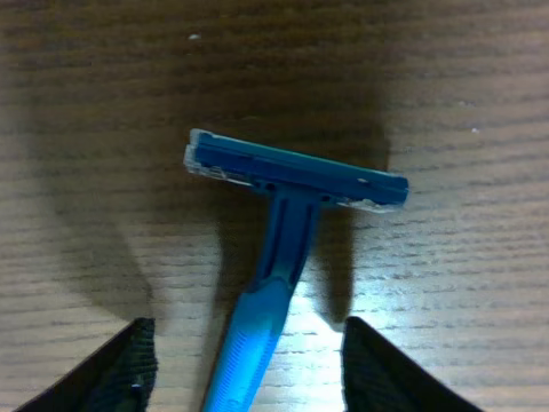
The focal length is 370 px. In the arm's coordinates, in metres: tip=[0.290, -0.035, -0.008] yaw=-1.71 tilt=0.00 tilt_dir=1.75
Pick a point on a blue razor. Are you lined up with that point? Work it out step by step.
Blue razor: pixel (308, 182)
Where the gripper would land: (236, 337)
Gap right in the picture ≈ 0.014 m
Gap up in the picture ≈ 0.044 m
Picture right, in the arm's axes = (cos(yaw), sin(yaw)) = (cos(-1.71), sin(-1.71)) = (-0.139, -0.990)
Picture up, in the arm's axes = (-sin(yaw), cos(yaw)) = (0.990, -0.139)
Move = gap right · picture right + gap up · picture up = 0.014 · (-0.139, -0.990) + 0.044 · (0.990, -0.139) = (0.042, -0.020) m
New position = tip + move = (0.290, -0.035) + (0.042, -0.020) = (0.332, -0.055) m
Length of the move = √(0.042² + (-0.020)²) = 0.047 m
Lined up (within 0.02 m)? 0.047 ≥ 0.02, so no
